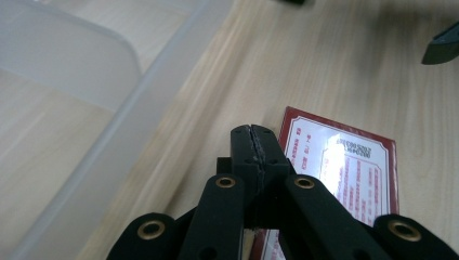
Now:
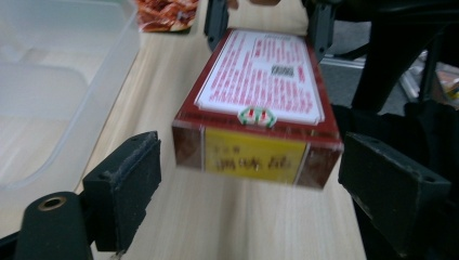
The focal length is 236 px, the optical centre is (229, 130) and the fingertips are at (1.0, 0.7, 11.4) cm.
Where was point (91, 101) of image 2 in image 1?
[143, 100]
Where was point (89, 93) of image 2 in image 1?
[142, 89]
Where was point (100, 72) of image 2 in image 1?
[166, 51]
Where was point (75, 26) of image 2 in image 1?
out of view
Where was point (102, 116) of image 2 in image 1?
[154, 123]
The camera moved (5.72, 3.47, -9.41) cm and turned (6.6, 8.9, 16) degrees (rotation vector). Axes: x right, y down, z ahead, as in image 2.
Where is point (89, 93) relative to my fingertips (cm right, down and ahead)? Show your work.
Same point in image 1: (142, 89)
Lens distortion: small
With the camera's turn undone = (142, 89) rotated by (-6.6, -8.9, -16) degrees = (94, 147)
Shift in y = 147 - 93 = 54 px
Pixels from centre = 147 - 130 = 17 px
Depth = (focal length × move down - pixels from centre × move ahead) / shift = (236 × 3.47 - 17 × (-9.41)) / 54 = (818.92 - (-159.97)) / 54 = 978.89 / 54 = 18.1 cm
Right of the camera ≈ -10.9 cm
Down from the camera ≈ -2.8 cm
From the fingertips = (right, down, depth) - fingertips = (-10.9, -2.8, 18.1) - (1.0, 0.7, 11.4) = (-11.9, -3.5, 6.7) cm
Between the fingers? no
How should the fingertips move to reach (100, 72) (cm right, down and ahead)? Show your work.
Same point in image 1: (166, 51)
Lens distortion: small
With the camera's turn undone = (166, 51) rotated by (-6.6, -8.9, -16) degrees = (111, 102)
Shift in y = 102 - 72 = 30 px
Pixels from centre = 102 - 130 = -28 px
Depth = (focal length × move down - pixels from centre × move ahead) / shift = (236 × 3.47 - (-28) × (-9.41)) / 30 = (818.92 - 263.48) / 30 = 555.44 / 30 = 18.5 cm
Right of the camera ≈ -10.3 cm
Down from the camera ≈ -4.6 cm
From the fingertips = (right, down, depth) - fingertips = (-10.3, -4.6, 18.5) - (1.0, 0.7, 11.4) = (-11.3, -5.3, 7.1) cm
Between the fingers? no
